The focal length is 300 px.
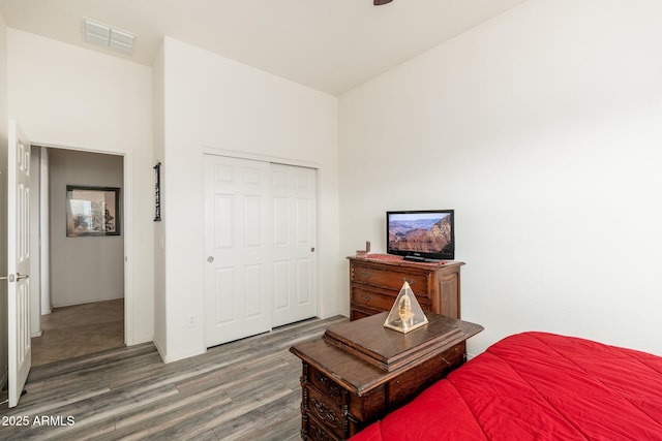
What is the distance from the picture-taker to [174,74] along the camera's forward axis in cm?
291

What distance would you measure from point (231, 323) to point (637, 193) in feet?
11.9

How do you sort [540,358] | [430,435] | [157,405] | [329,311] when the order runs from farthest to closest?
[329,311], [157,405], [540,358], [430,435]

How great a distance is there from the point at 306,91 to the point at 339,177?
1.22 m

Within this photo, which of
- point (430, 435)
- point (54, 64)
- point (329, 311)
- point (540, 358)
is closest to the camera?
point (430, 435)

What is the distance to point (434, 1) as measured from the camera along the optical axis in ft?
7.85

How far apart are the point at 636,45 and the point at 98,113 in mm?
4549

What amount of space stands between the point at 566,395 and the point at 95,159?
6.37 m

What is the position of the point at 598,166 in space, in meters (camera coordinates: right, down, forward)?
(1.88, -0.38, 2.10)

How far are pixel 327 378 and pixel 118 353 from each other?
2780mm

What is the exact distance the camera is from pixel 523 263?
8.05ft

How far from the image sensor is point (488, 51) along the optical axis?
2.64 meters

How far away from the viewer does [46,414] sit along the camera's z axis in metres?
2.05

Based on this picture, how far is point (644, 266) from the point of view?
6.34ft

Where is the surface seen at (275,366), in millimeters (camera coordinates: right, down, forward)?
(-507, 1337, 2730)

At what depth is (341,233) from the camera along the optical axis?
421 cm

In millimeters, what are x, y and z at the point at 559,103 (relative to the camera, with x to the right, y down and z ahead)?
(1733, -888, 2264)

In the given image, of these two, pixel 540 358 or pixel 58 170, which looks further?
pixel 58 170

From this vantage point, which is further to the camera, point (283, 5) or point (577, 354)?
point (283, 5)

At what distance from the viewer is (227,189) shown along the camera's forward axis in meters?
3.29

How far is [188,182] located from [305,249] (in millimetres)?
1671

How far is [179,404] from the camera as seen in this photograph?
85.3 inches
